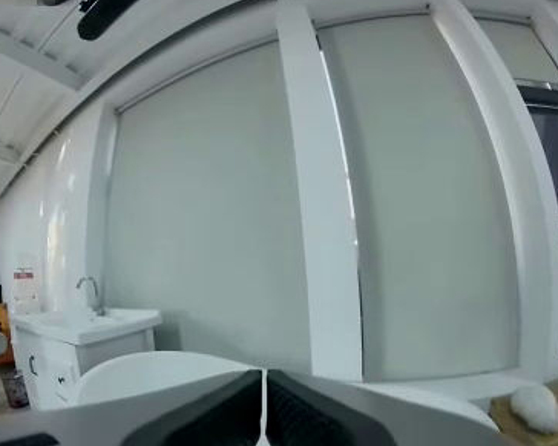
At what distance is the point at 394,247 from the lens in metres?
0.997

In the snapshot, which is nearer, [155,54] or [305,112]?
[305,112]

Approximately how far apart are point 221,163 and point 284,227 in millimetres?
551

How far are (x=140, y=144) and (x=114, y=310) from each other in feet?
4.026

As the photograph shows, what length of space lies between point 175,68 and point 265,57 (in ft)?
2.413

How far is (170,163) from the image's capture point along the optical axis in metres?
1.458

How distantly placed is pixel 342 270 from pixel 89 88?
2.483 m

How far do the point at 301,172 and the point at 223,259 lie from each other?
605 mm

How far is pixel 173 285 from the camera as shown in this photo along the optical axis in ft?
4.187

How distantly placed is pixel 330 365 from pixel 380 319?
312 mm

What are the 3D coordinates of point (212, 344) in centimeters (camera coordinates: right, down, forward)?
(-36.5, 66.2, 113.9)

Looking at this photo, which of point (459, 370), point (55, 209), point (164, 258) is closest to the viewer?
point (459, 370)

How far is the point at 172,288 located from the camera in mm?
1276

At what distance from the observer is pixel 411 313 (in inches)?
36.14

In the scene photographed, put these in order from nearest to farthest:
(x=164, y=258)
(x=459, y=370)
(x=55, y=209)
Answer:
(x=459, y=370) < (x=164, y=258) < (x=55, y=209)

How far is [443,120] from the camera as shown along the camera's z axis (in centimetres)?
102.8

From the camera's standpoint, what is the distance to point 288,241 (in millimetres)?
1131

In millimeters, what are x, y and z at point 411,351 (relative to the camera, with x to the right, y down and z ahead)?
(610, 560, 881)

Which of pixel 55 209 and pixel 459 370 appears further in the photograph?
pixel 55 209

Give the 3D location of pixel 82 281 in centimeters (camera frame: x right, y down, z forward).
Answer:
(-126.4, 34.0, 117.3)

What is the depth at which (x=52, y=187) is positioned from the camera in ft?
5.715

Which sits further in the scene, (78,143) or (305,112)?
(78,143)

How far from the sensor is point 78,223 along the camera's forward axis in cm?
145.2
